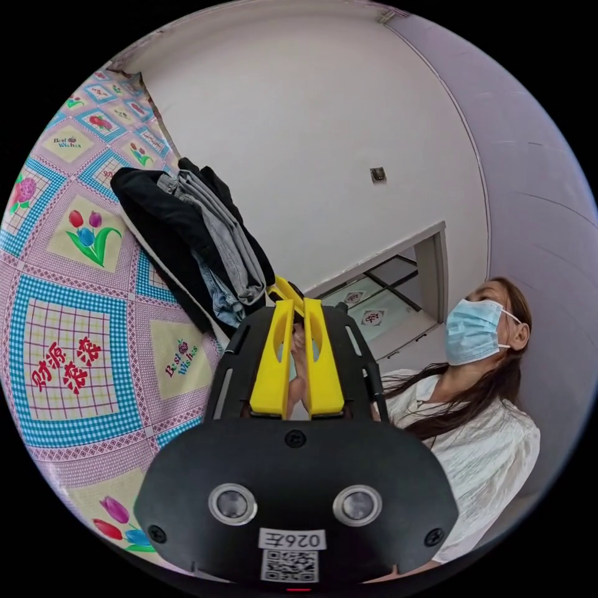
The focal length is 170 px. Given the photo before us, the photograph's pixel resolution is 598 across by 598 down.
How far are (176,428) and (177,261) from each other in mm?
285

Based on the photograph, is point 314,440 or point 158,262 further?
point 158,262

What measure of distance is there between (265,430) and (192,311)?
36.8 centimetres

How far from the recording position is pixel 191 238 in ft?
0.809

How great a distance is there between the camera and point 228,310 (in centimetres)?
29.9

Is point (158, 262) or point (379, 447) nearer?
point (379, 447)

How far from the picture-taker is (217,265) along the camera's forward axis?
270 millimetres

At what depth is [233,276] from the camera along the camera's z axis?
0.271 metres

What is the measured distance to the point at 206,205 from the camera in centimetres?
24.7

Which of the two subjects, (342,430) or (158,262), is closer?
(342,430)

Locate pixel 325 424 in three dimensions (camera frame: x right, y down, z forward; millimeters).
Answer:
(7, 40, 50)

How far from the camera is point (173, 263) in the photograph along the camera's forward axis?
268mm

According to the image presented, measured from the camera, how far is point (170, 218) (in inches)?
8.49

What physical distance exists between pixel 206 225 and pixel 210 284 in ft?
0.336

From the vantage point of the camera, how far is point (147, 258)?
25.0 centimetres

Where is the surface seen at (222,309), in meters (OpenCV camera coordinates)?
(-0.143, 0.008, 0.295)

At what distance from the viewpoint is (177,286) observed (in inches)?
11.93

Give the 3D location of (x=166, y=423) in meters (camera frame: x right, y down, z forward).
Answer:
(-0.201, 0.175, 0.175)

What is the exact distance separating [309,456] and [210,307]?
1.110ft

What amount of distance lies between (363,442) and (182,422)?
0.295m

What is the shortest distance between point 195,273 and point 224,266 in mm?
76
